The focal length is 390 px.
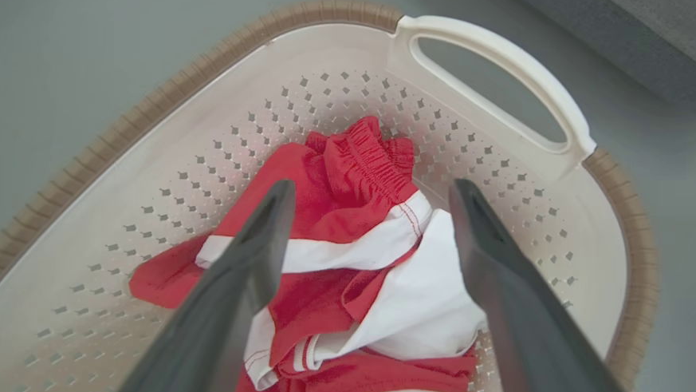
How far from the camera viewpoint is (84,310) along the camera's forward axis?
21.9 cm

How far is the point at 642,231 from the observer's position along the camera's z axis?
16.0 centimetres

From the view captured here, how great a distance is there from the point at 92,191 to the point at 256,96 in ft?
0.321

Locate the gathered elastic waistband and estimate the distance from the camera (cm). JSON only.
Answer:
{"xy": [361, 148], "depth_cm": 23.3}

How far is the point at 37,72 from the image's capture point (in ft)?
1.103

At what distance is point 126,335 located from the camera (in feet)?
0.845

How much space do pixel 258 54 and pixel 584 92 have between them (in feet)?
1.034

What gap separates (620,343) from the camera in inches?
5.86

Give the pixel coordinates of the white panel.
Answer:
(433, 298)

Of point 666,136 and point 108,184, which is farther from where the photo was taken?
point 666,136

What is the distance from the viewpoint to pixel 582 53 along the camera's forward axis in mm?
359

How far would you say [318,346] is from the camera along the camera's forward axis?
20.5 centimetres

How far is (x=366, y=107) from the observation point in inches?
10.34

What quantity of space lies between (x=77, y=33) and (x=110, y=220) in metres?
0.249

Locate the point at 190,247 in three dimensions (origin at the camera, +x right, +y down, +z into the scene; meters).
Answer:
(-0.101, 0.033, 0.256)

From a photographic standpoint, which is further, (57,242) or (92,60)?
(92,60)

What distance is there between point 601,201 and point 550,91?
0.196ft

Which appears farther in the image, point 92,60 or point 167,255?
point 92,60

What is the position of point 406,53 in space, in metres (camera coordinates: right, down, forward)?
(0.034, -0.080, 0.212)
